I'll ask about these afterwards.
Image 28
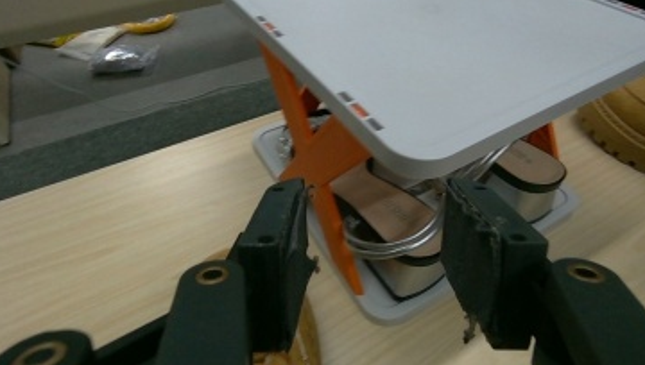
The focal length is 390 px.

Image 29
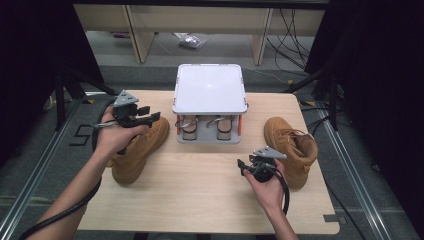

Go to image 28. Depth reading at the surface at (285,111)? It's roughly 11.3in from the lens.
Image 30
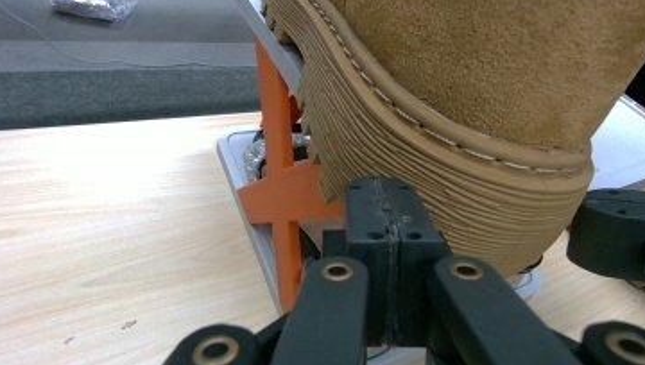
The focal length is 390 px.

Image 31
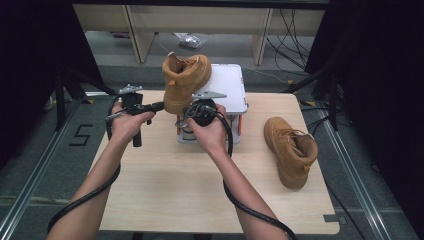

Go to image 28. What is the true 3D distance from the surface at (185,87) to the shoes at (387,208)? roughly 61.1in
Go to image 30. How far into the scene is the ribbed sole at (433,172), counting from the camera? 4.8in from the camera.
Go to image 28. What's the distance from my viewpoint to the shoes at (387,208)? The depth is 11.5in.
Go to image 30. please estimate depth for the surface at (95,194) 12.8in, roughly.
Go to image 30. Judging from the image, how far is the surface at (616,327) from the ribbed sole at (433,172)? My estimate is 2.9in.
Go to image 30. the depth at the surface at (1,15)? Maybe 58.4in.
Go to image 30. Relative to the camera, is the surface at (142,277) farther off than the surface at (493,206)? Yep.
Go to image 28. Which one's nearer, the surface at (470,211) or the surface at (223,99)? The surface at (470,211) is in front.
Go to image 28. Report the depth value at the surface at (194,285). 2.7in.
